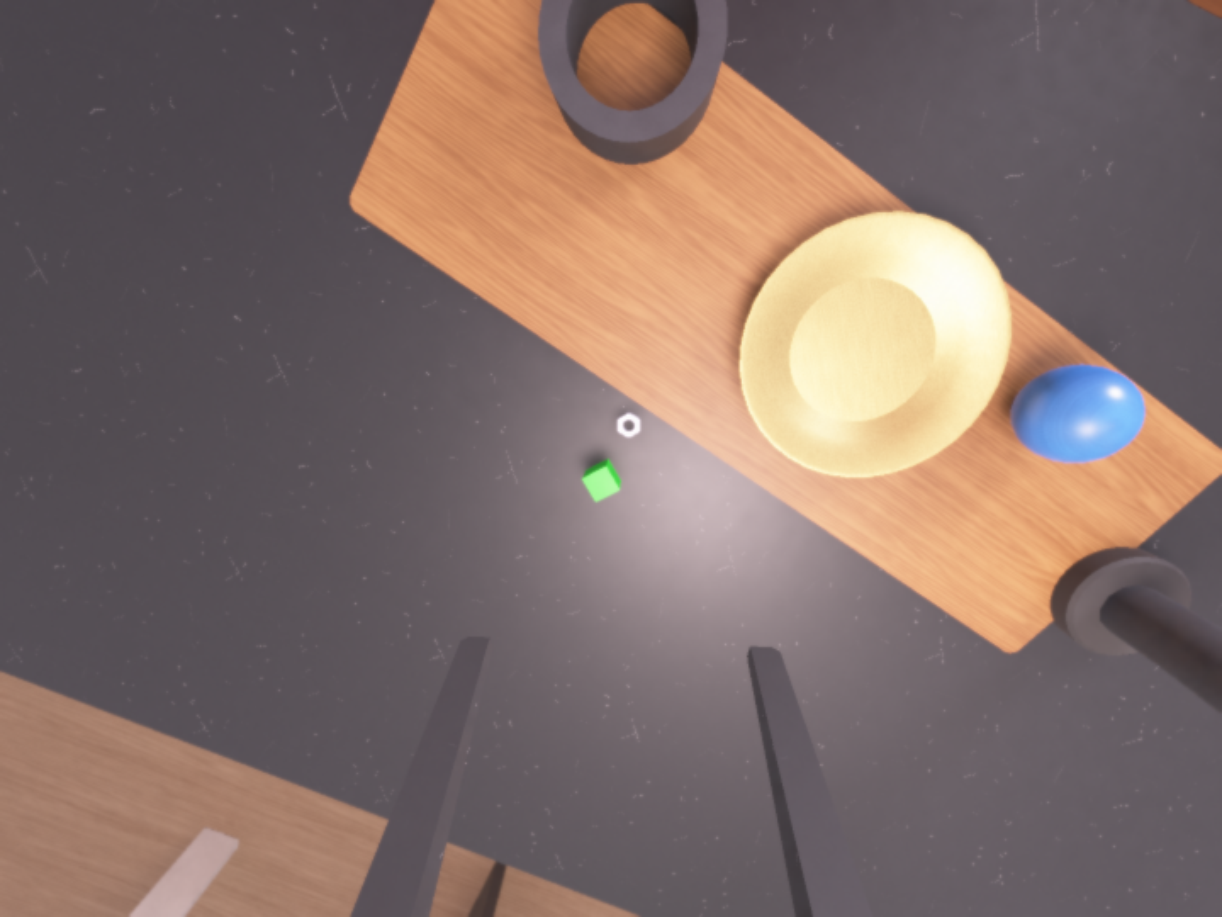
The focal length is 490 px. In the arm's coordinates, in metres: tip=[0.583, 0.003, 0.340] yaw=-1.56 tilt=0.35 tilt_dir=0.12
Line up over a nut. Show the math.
Nut: at (628, 416)
Going straight down, the gripper lands at: (638, 417)
Error right in the image ≈ -0.007 m
Error up in the image ≈ 0.001 m
Image right, in the arm's axes = (cos(yaw), sin(yaw)) = (cos(-1.56), sin(-1.56)) = (0.011, -1.000)
Image up, in the arm's axes = (-sin(yaw), cos(yaw)) = (1.000, 0.011)
Move = error right · image right + error up · image up = -0.007 · (0.011, -1.000) + 0.001 · (1.000, 0.011) = (0.001, 0.007) m
New position = tip + move = (0.583, 0.003) + (0.001, 0.007) = (0.584, 0.010) m
Length of the move = √(0.001² + 0.007²) = 0.007 m
Lined up before the move (within 0.02 m)? 0.007 < 0.02, so yes
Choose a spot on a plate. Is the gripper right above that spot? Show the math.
Plate: at (876, 343)
Going straight down, the gripper lands at: (638, 417)
Error right in the image ≈ 0.173 m
Error up in the image ≈ 0.062 m
Image right, in the arm's axes = (cos(yaw), sin(yaw)) = (cos(-1.56), sin(-1.56)) = (0.011, -1.000)
Image up, in the arm's axes = (-sin(yaw), cos(yaw)) = (1.000, 0.011)
Move = error right · image right + error up · image up = 0.173 · (0.011, -1.000) + 0.062 · (1.000, 0.011) = (0.064, -0.172) m
New position = tip + move = (0.583, 0.003) + (0.064, -0.172) = (0.647, -0.169) m
Length of the move = √(0.064² + (-0.172)²) = 0.184 m
Lined up (within 0.02 m)? 0.184 ≥ 0.02, so no
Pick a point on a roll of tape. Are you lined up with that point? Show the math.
Roll of tape: at (632, 128)
Going straight down, the gripper lands at: (638, 417)
Error right in the image ≈ -0.009 m
Error up in the image ≈ 0.186 m
Image right, in the arm's axes = (cos(yaw), sin(yaw)) = (cos(-1.56), sin(-1.56)) = (0.011, -1.000)
Image up, in the arm's axes = (-sin(yaw), cos(yaw)) = (1.000, 0.011)
Move = error right · image right + error up · image up = -0.009 · (0.011, -1.000) + 0.186 · (1.000, 0.011) = (0.186, 0.011) m
New position = tip + move = (0.583, 0.003) + (0.186, 0.011) = (0.769, 0.014) m
Length of the move = √(0.186² + 0.011²) = 0.186 m
Lined up (within 0.02 m)? 0.186 ≥ 0.02, so no
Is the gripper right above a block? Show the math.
Block: at (601, 479)
Going straight down, the gripper lands at: (638, 417)
Error right in the image ≈ -0.027 m
Error up in the image ≈ -0.048 m
Image right, in the arm's axes = (cos(yaw), sin(yaw)) = (cos(-1.56), sin(-1.56)) = (0.011, -1.000)
Image up, in the arm's axes = (-sin(yaw), cos(yaw)) = (1.000, 0.011)
Move = error right · image right + error up · image up = -0.027 · (0.011, -1.000) + (-0.048) · (1.000, 0.011) = (-0.048, 0.026) m
New position = tip + move = (0.583, 0.003) + (-0.048, 0.026) = (0.535, 0.029) m
Length of the move = √((-0.048)² + 0.026²) = 0.055 m
Lined up (within 0.02 m)? 0.055 ≥ 0.02, so no
